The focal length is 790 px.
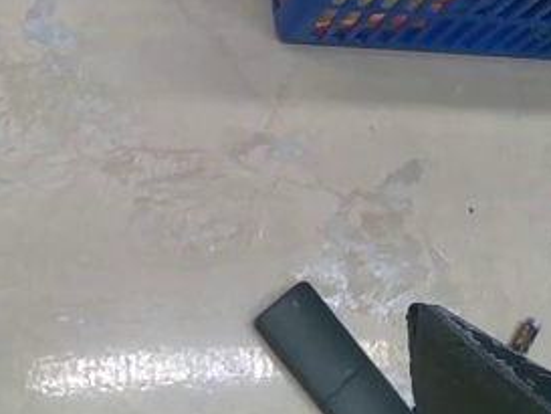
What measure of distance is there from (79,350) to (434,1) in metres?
0.28

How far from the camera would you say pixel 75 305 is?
0.40m

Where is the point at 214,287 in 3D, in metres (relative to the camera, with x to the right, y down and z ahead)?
(-0.034, 0.044, 0.428)

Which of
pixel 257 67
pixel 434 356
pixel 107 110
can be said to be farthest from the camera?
pixel 257 67

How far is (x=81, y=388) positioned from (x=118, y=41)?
20.0 centimetres

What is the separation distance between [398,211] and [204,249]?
12.5 cm

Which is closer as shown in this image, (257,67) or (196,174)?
(196,174)

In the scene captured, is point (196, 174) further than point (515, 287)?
No

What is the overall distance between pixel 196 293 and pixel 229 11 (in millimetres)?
182

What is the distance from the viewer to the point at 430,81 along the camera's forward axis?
52.4 cm

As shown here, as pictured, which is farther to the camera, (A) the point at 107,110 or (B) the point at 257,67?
(B) the point at 257,67

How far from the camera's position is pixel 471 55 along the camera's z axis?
1.781 feet

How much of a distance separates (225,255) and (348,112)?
0.417 ft

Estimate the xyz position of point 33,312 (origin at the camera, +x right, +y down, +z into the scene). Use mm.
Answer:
(-123, 53, 391)

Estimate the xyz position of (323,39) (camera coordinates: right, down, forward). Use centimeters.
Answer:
(2.9, -10.4, 49.0)

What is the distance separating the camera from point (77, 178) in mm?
422

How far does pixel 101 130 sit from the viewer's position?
1.429 feet

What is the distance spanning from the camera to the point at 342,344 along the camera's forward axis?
0.43 meters

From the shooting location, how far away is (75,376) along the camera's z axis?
1.276 feet

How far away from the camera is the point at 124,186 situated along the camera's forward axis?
429mm

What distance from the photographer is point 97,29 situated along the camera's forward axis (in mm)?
456

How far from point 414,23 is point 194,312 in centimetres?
22.2

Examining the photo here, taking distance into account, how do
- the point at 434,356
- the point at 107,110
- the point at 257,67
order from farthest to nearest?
1. the point at 257,67
2. the point at 107,110
3. the point at 434,356
